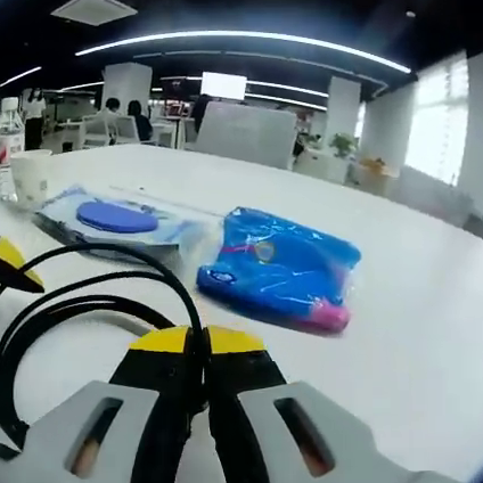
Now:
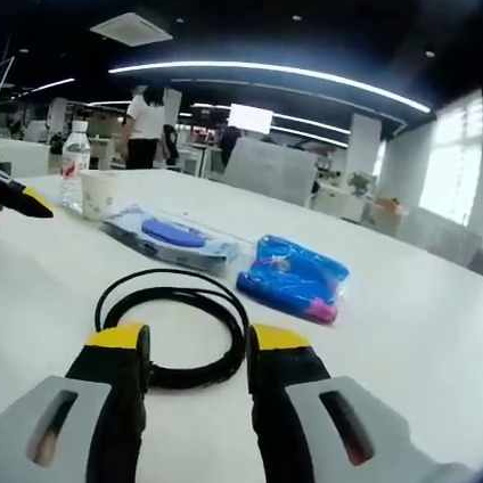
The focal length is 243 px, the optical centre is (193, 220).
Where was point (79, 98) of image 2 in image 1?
[49, 86]
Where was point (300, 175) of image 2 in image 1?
[279, 137]
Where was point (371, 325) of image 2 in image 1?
[391, 322]
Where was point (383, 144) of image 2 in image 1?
[363, 105]
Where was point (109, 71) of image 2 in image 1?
[76, 54]
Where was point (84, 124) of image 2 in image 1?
[14, 101]
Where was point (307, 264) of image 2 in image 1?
[301, 247]
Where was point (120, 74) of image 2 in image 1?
[86, 56]
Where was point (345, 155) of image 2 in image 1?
[325, 118]
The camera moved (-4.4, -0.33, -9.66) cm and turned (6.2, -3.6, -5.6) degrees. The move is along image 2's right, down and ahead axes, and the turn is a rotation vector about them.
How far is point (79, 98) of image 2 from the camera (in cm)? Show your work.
Match in image 1: (49, 86)
Lens distortion: too large to triangulate
Depth ≈ 444.3 cm
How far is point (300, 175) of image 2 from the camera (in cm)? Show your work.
Match in image 1: (279, 137)
Lens distortion: too large to triangulate
Depth ≈ 109.6 cm
